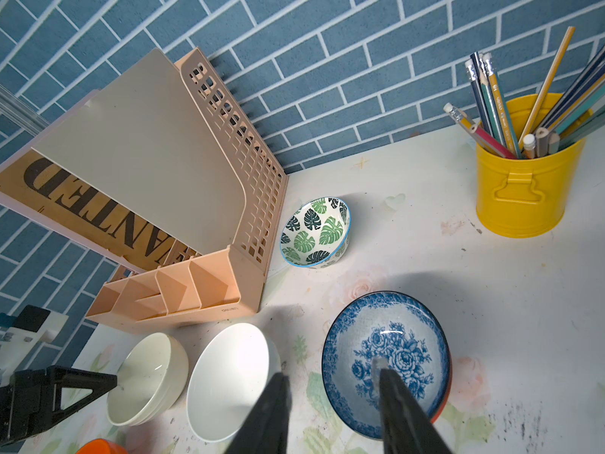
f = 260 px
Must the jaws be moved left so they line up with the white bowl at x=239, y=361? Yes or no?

yes

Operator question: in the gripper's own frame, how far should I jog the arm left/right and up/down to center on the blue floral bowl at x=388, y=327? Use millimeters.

right by 66 mm, down by 123 mm

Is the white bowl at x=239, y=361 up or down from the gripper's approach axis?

down

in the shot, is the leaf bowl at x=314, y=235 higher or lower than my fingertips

higher

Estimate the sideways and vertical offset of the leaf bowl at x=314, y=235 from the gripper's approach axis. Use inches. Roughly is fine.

left by 1 in, down by 4 in

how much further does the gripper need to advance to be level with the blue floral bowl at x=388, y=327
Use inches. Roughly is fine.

6 in

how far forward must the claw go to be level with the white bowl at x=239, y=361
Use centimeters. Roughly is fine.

18 cm

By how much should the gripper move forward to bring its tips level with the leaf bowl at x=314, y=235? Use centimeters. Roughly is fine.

34 cm

